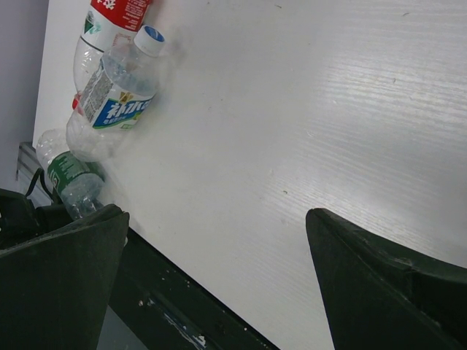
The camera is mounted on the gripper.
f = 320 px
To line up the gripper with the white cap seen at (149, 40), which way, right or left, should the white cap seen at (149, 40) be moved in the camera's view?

Right.

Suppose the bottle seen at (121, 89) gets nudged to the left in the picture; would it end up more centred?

No.

